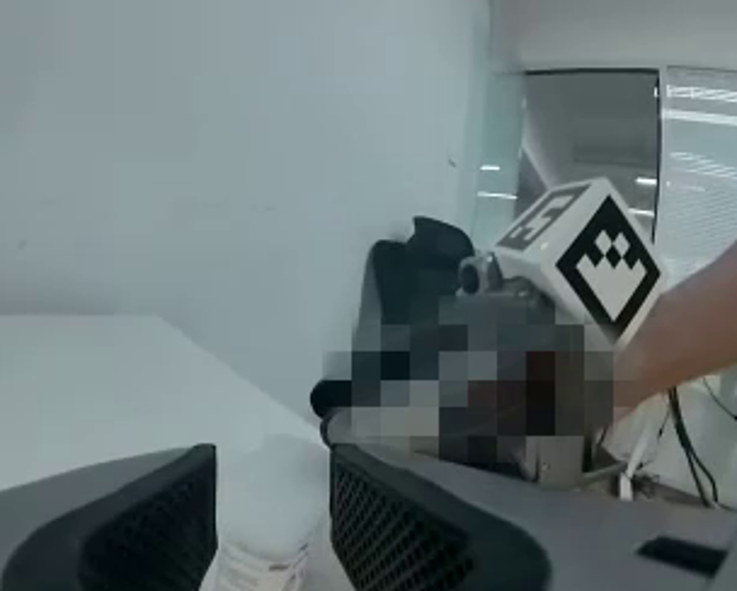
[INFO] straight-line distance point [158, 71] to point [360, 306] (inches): 36
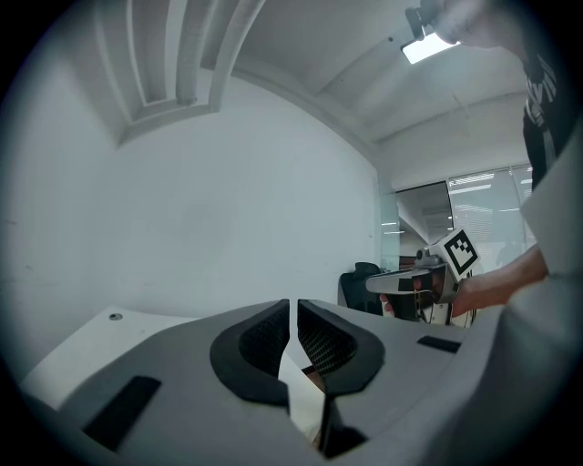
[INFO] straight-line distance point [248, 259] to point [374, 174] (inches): 81
